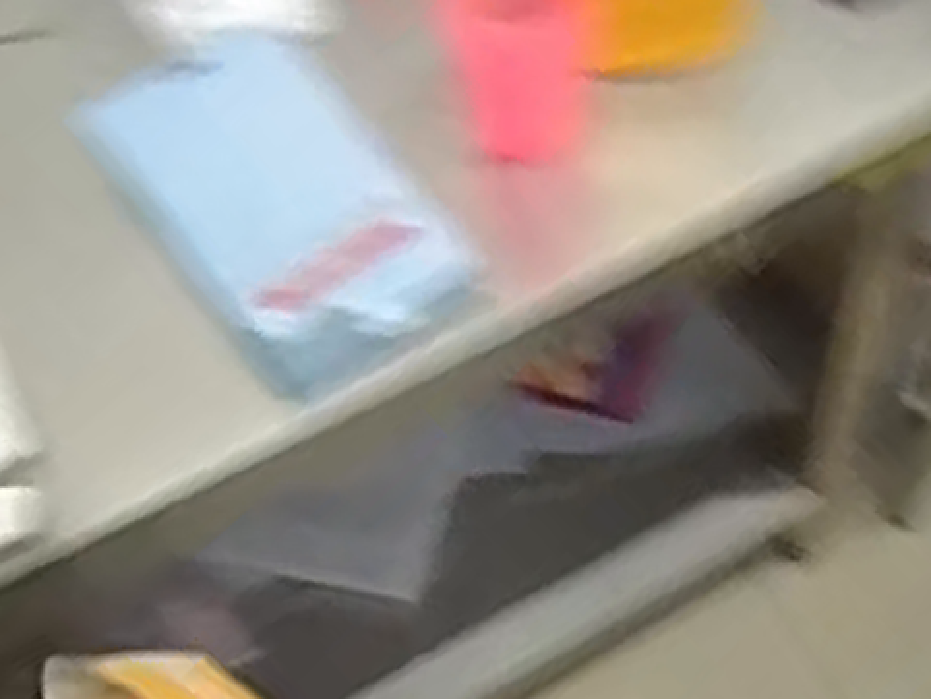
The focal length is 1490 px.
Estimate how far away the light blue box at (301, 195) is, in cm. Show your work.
Endpoints: (179, 65), (397, 354)
True size ≈ 19.1 cm
Size in pixels = √((397 - 179)² + (354 - 65)²) = 362 px
Depth = focal length · true size / size in pixels = 1490 · 19.1 / 362 = 78.6 cm
